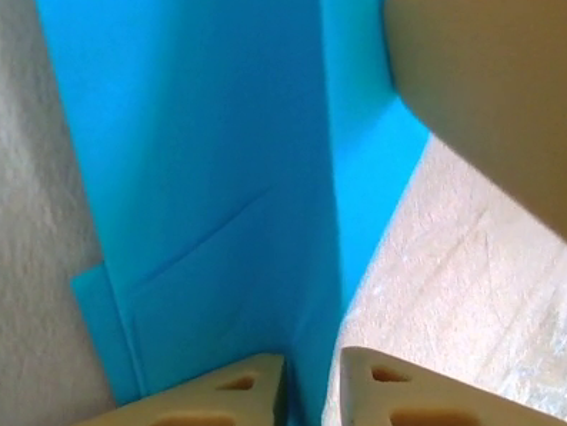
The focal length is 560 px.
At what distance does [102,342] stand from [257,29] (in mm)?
47

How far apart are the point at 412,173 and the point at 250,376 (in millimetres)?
49

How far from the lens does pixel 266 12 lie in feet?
0.254

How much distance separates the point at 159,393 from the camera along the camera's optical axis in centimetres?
8.0

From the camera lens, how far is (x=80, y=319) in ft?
0.237

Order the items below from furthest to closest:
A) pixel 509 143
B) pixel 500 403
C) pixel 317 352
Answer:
1. pixel 317 352
2. pixel 500 403
3. pixel 509 143

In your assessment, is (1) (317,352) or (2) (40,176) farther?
(1) (317,352)

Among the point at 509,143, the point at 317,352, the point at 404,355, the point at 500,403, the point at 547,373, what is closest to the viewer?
the point at 509,143

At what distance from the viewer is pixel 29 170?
6.3 centimetres

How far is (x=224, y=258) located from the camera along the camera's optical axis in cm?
8.8

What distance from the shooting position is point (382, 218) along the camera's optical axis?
10.5 cm

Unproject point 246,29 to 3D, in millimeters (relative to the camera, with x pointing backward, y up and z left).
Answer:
(-77, 26, 5)

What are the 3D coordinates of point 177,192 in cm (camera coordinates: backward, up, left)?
(-7.9, 0.3, 1.5)

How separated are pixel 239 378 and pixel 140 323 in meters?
0.016

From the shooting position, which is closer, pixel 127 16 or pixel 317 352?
pixel 127 16

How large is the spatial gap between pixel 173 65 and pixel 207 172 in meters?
0.017

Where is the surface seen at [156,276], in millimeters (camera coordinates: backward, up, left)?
(-80, -9, 18)

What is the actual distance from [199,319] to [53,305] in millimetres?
24

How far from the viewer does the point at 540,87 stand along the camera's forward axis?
0.139 feet

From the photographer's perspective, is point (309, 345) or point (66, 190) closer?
point (66, 190)

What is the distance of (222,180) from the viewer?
8.4cm

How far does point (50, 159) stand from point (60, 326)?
0.021 metres

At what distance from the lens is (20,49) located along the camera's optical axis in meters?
0.058
